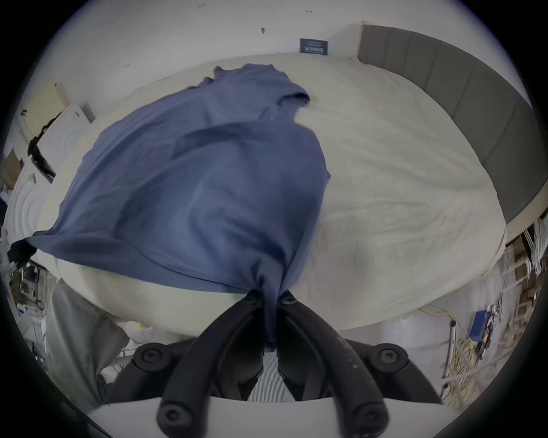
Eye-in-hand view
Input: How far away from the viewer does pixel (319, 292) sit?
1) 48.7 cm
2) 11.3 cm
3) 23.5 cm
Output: 2
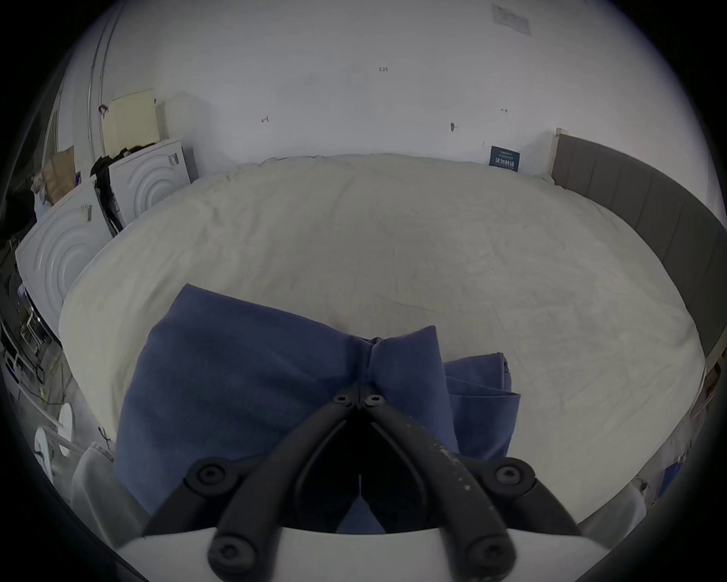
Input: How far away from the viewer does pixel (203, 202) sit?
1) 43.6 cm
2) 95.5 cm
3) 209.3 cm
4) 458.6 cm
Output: 1
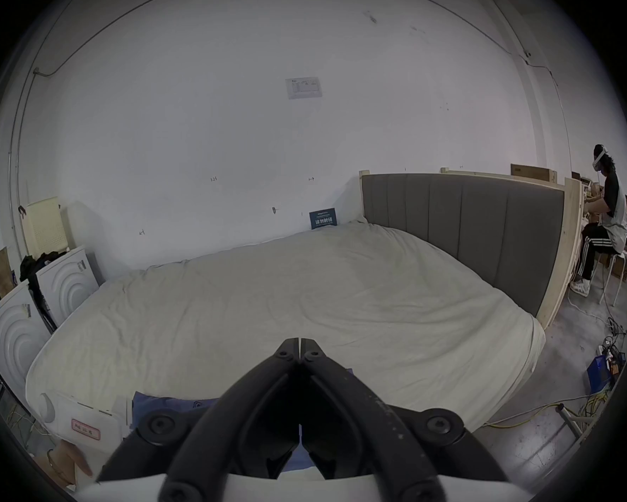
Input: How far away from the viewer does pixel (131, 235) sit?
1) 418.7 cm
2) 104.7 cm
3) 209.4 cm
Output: 2
